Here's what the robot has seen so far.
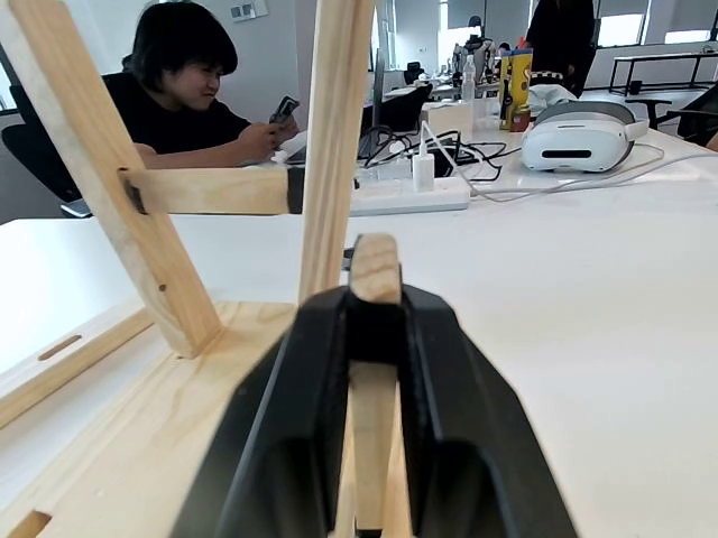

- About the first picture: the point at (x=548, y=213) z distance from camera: 0.407 m
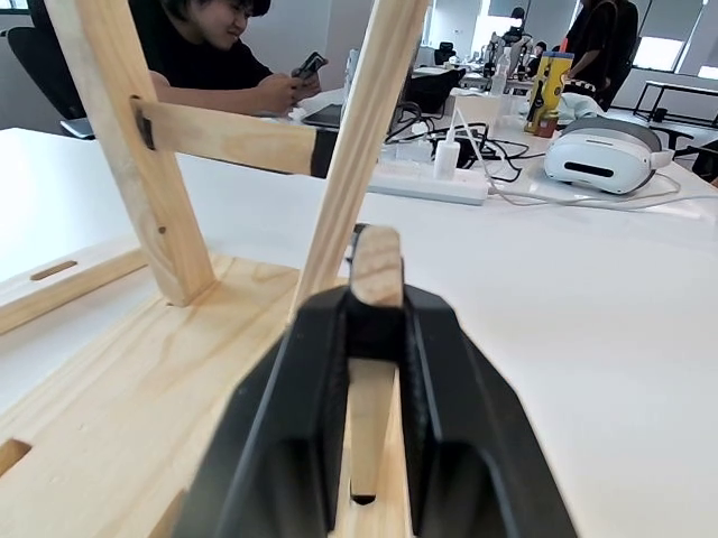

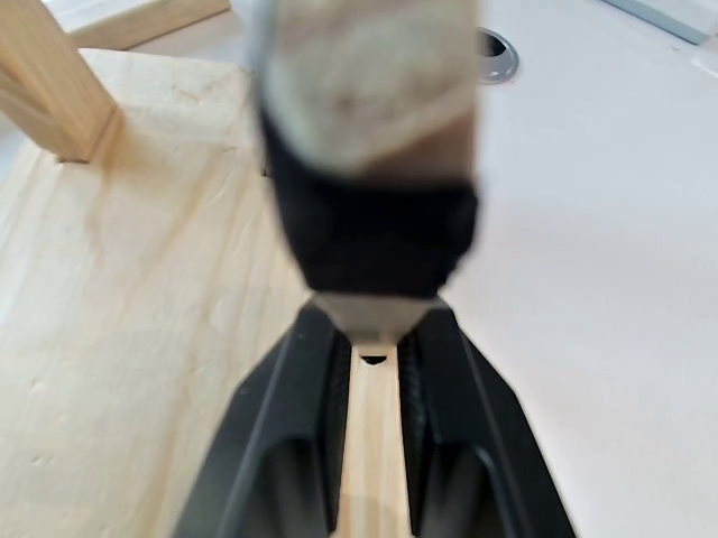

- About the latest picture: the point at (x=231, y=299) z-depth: 0.128 m
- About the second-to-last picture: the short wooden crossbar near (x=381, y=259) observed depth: 0.088 m
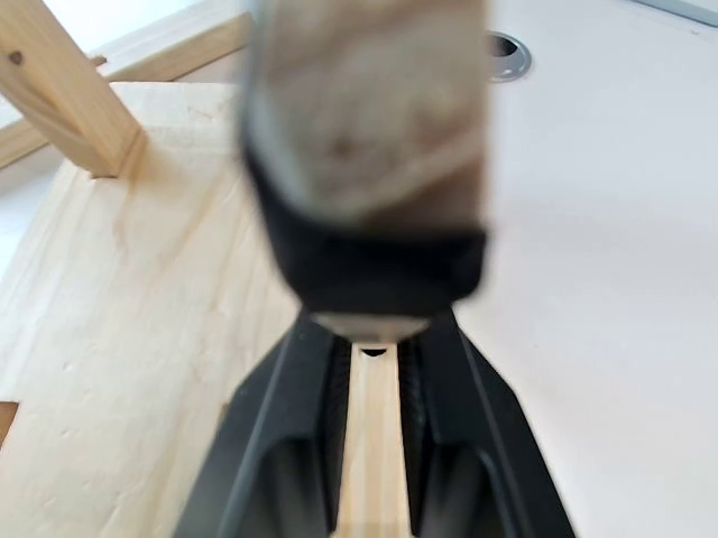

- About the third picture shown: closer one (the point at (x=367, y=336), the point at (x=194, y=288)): the point at (x=367, y=336)
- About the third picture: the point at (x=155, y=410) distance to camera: 0.111 m
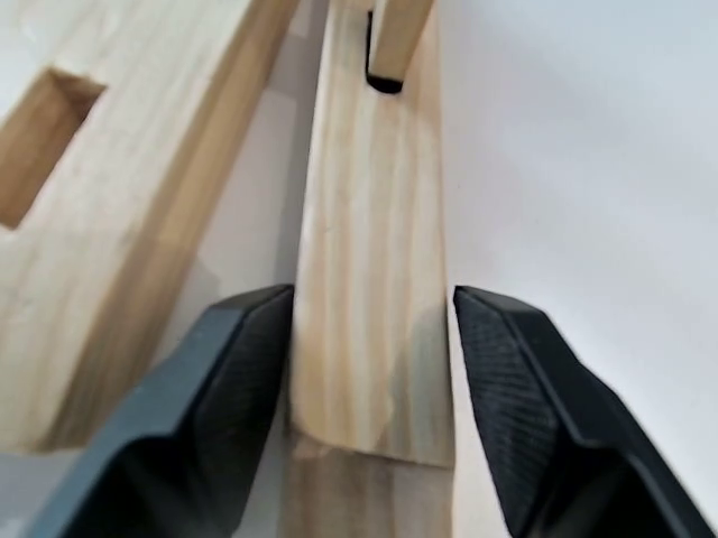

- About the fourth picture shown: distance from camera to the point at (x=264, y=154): 0.058 m
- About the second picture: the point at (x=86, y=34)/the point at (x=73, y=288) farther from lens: the point at (x=73, y=288)
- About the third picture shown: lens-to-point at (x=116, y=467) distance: 0.105 m
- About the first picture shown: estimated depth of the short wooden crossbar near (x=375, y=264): 0.088 m
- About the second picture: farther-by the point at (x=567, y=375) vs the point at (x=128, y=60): 0.049 m
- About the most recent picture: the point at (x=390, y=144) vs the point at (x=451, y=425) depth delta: 0.023 m
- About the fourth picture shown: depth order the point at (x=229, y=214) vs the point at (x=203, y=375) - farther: the point at (x=229, y=214)
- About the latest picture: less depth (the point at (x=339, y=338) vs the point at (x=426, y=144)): the point at (x=339, y=338)
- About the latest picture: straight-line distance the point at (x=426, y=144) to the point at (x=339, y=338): 0.065 m
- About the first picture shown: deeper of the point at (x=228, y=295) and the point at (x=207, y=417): the point at (x=228, y=295)
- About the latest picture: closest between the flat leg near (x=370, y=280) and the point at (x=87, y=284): the point at (x=87, y=284)
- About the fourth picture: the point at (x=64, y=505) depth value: 0.108 m
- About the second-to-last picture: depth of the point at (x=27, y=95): 0.125 m
